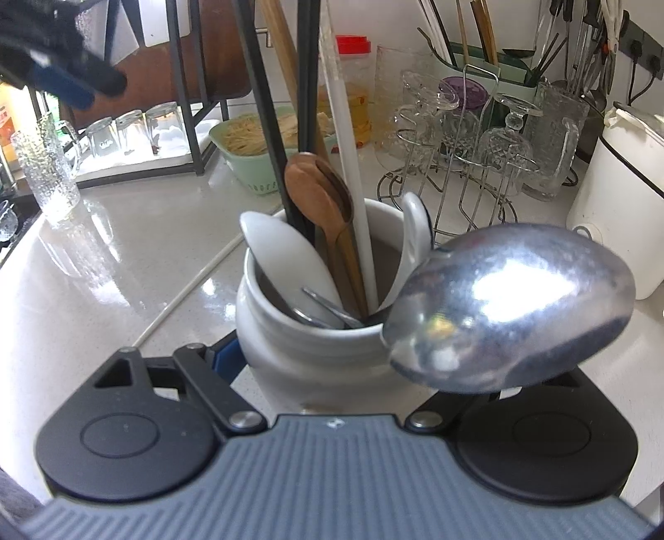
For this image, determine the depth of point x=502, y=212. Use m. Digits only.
0.326
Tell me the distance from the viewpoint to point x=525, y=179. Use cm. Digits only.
34.3
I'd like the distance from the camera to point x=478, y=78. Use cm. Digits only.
32.4
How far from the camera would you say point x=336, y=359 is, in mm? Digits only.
82
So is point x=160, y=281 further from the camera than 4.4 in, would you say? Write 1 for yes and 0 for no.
1
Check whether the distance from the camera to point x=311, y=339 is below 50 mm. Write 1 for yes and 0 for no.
0
